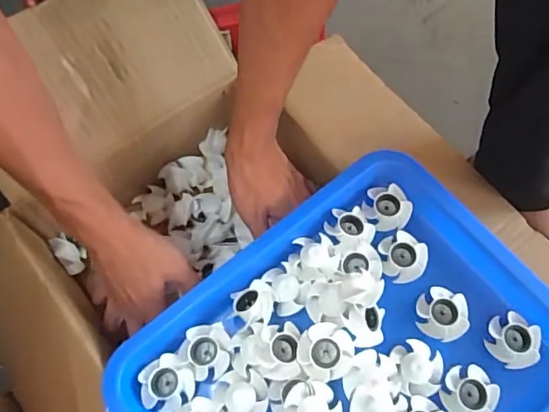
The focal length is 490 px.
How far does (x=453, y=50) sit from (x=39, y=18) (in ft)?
1.783

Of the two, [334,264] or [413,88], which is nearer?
[334,264]

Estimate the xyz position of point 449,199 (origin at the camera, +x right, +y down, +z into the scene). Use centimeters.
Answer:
(16.1, -0.6, 44.2)

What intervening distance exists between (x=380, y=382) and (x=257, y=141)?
0.224m

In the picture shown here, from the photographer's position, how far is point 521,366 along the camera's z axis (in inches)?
15.37

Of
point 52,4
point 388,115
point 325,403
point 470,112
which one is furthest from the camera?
point 470,112

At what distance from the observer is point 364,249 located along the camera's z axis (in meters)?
0.435

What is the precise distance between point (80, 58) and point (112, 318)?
24.8 cm

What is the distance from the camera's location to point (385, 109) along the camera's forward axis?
0.556m

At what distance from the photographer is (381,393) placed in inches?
14.97

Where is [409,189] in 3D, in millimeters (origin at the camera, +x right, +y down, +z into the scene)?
(127, -15, 455)

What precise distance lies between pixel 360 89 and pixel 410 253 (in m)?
0.224

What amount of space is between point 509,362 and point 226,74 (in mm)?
390

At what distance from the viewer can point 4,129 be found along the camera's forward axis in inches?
12.86

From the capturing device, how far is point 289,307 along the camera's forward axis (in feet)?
1.394

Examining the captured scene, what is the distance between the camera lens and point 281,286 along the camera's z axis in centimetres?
42.8

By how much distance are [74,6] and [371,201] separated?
332mm

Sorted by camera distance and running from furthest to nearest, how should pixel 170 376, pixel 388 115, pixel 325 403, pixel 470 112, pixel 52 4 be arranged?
pixel 470 112 → pixel 388 115 → pixel 52 4 → pixel 170 376 → pixel 325 403

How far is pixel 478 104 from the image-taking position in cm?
66.0

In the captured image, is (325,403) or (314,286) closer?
(325,403)

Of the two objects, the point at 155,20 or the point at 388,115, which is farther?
the point at 388,115

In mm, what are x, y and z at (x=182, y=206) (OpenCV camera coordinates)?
(-100, 1, 548)

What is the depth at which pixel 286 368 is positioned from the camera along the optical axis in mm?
394
